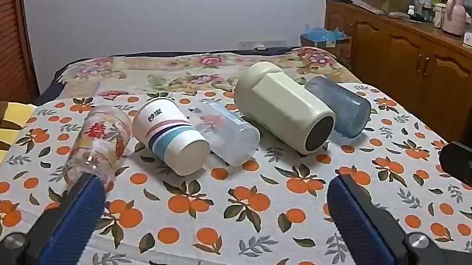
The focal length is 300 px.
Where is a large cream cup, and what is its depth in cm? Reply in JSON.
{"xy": [284, 110], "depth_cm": 38.1}
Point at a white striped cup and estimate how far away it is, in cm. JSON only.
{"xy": [171, 134], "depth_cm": 33.6}
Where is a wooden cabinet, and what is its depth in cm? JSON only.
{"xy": [417, 53], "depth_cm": 144.4}
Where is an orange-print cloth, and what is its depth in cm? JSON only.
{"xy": [220, 260], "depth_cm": 24.1}
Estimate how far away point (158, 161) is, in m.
0.370
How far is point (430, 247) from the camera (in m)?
0.061
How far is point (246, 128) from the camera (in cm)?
35.3
